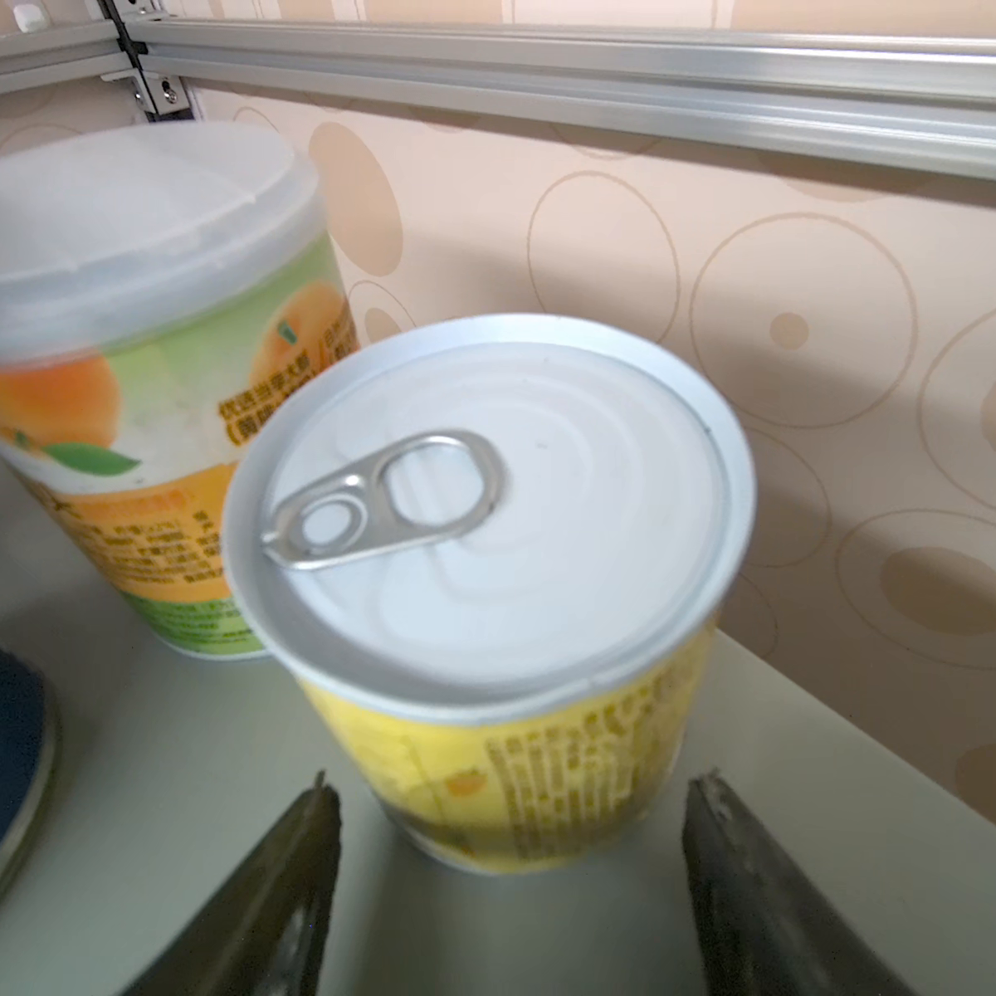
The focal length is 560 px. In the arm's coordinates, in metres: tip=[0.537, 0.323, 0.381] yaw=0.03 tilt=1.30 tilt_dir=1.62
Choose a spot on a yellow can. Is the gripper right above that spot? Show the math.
Yellow can: pixel (495, 604)
Going straight down, the gripper lands at: (508, 809)
Error right in the image ≈ 0.001 m
Error up in the image ≈ 0.005 m
Image right, in the arm's axes = (cos(yaw), sin(yaw)) = (cos(0.03), sin(0.03)) = (1.000, 0.030)
Image up, in the arm's axes = (-sin(yaw), cos(yaw)) = (-0.030, 1.000)
Move = error right · image right + error up · image up = 0.001 · (1.000, 0.030) + 0.005 · (-0.030, 1.000) = (0.001, 0.005) m
Goal = tip + move = (0.537, 0.323) + (0.001, 0.005) = (0.538, 0.328) m
Length of the move = √(0.001² + 0.005²) = 0.005 m
Lined up (within 0.02 m)? 0.005 < 0.02, so yes
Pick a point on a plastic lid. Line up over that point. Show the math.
Plastic lid: pixel (88, 258)
Going straight down, the gripper lands at: (508, 809)
Error right in the image ≈ -0.055 m
Error up in the image ≈ 0.044 m
Image right, in the arm's axes = (cos(yaw), sin(yaw)) = (cos(0.03), sin(0.03)) = (1.000, 0.030)
Image up, in the arm's axes = (-sin(yaw), cos(yaw)) = (-0.030, 1.000)
Move = error right · image right + error up · image up = -0.055 · (1.000, 0.030) + 0.044 · (-0.030, 1.000) = (-0.056, 0.042) m
Goal = tip + move = (0.537, 0.323) + (-0.056, 0.042) = (0.481, 0.365) m
Length of the move = √((-0.056)² + 0.042²) = 0.070 m
Lined up before moving (within 0.02 m)? 0.070 ≥ 0.02, so no
